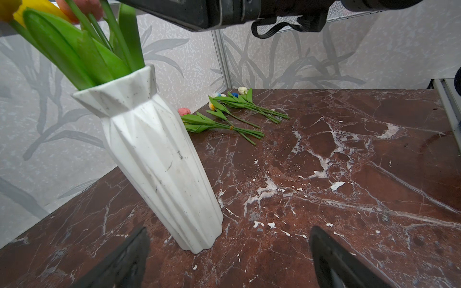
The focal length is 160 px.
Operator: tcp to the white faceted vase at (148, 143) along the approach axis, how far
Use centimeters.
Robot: Roughly 7.7 cm
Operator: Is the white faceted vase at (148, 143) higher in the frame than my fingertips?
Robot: Yes
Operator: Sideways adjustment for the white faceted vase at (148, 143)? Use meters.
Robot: Left by 0.076 m
